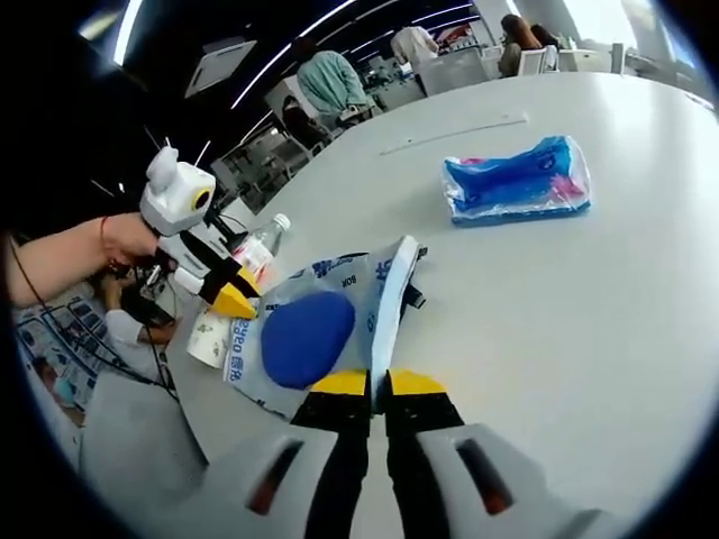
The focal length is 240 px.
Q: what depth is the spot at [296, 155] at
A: 2776 mm
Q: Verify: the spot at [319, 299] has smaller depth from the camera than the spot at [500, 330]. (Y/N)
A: N
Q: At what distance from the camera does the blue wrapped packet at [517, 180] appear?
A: 177 mm
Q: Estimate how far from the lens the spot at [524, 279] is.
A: 134 mm
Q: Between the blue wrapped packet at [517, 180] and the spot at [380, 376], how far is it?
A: 197 mm
